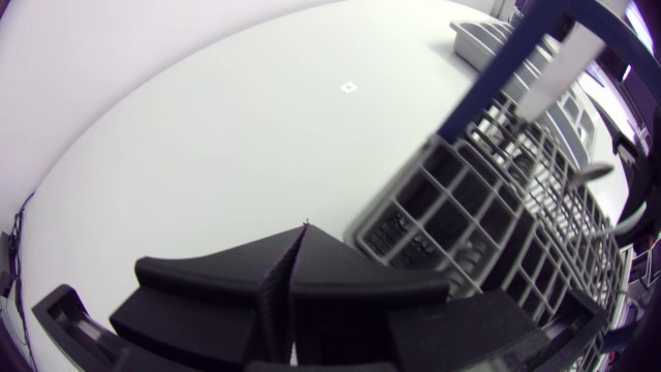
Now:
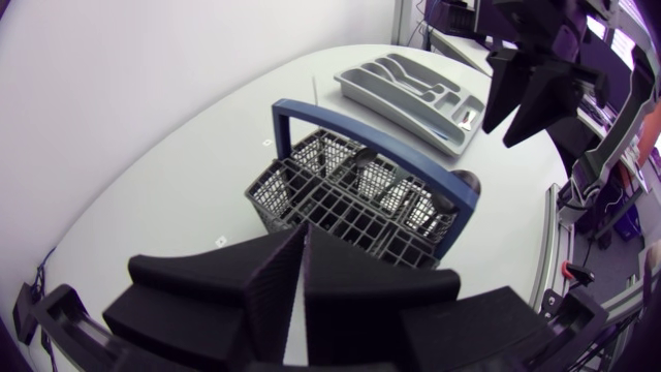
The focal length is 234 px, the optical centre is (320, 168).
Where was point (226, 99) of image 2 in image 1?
[285, 18]
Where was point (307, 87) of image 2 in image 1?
[403, 27]
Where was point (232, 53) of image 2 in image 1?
out of view
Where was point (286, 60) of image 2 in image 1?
out of view
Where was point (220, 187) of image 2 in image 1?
[254, 147]
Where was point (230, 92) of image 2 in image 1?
[291, 12]
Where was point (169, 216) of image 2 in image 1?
[159, 182]
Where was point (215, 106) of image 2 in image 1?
[267, 24]
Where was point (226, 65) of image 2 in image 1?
out of view
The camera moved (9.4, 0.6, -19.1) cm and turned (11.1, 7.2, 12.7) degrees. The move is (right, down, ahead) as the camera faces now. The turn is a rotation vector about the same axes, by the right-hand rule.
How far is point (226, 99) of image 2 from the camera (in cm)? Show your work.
Match in image 1: (285, 18)
Lens distortion: too large to triangulate
Depth ≈ 62.1 cm
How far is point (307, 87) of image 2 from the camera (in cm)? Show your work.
Match in image 1: (403, 27)
Lens distortion: too large to triangulate
Depth ≈ 63.8 cm
